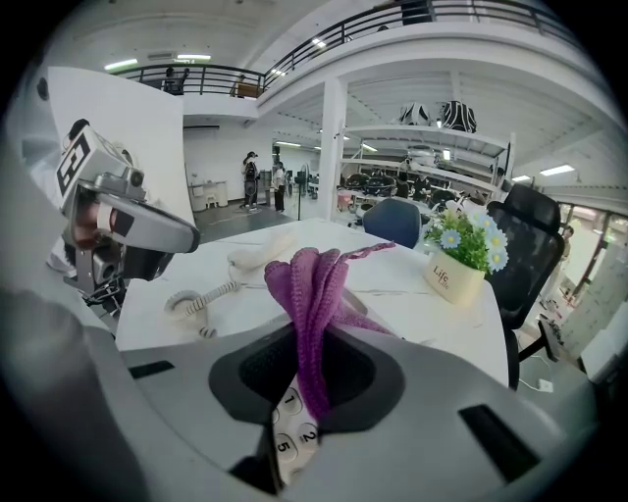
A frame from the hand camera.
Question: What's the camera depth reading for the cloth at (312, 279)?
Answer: around 0.3 feet

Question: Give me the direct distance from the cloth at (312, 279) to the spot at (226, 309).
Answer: around 0.6 feet

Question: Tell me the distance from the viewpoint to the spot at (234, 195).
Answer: around 13.6 feet

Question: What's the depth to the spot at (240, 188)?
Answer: around 13.7 feet

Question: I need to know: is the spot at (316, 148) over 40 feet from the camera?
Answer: no

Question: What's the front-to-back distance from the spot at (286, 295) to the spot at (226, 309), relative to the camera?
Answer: around 0.3 feet

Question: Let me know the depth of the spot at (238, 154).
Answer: around 12.1 feet

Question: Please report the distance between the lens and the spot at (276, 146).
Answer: around 13.6 feet

